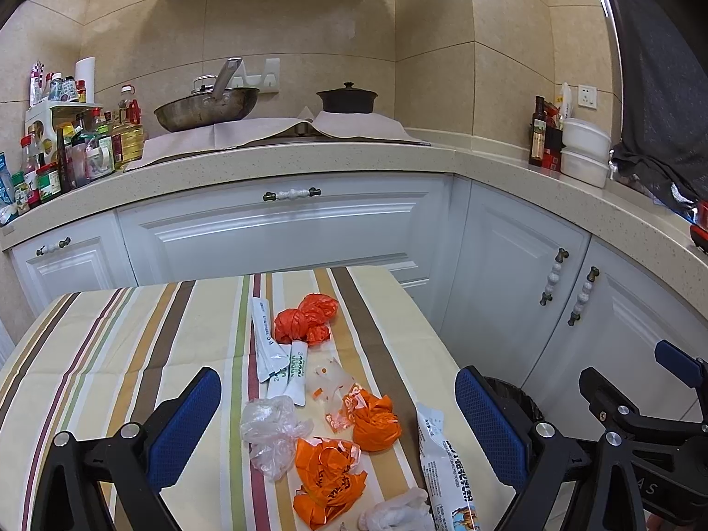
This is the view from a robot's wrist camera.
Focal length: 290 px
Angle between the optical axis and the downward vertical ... 63 degrees
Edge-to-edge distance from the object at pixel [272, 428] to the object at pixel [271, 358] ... 2.1 inches
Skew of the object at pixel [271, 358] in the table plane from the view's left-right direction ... 74 degrees
